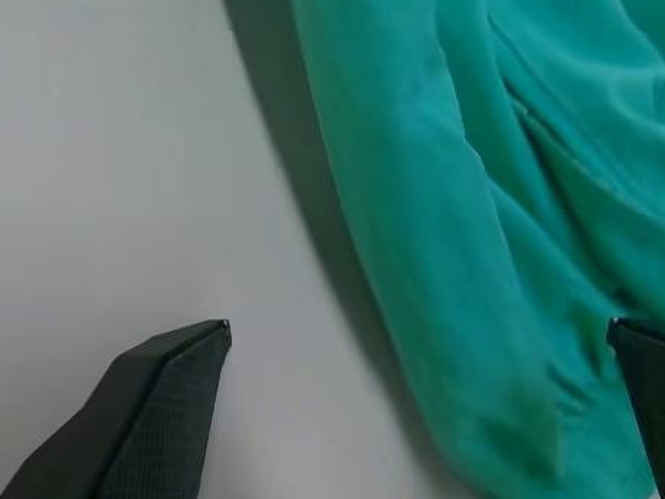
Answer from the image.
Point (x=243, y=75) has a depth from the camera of 12 cm.
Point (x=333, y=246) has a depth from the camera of 12 cm.
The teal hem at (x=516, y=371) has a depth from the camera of 11 cm.
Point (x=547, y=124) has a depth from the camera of 14 cm.
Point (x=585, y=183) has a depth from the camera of 14 cm.
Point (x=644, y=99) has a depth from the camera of 15 cm.
